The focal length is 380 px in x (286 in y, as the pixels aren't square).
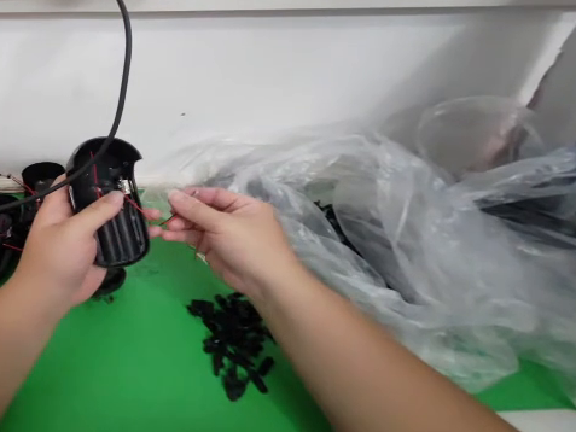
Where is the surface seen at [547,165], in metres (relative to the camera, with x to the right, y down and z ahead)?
(0.199, -0.066, 0.440)

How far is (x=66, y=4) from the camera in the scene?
0.279 m

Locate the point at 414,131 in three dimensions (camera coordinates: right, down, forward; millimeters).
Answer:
(155, -149, 597)

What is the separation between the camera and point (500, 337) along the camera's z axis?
17.37 inches

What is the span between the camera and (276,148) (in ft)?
1.833

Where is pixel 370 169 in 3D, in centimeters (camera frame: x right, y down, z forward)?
(9.1, -7.6, 53.8)

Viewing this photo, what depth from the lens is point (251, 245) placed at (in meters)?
0.330

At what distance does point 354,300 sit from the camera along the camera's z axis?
1.229ft

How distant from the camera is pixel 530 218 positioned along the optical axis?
56.5 centimetres

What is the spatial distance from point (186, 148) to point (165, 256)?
0.194 meters

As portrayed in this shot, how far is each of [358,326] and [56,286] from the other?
206mm

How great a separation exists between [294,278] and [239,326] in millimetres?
122

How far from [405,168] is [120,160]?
318 mm

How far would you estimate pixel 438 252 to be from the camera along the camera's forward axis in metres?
0.463

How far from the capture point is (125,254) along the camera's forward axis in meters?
0.313

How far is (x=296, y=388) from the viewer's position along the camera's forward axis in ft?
1.277
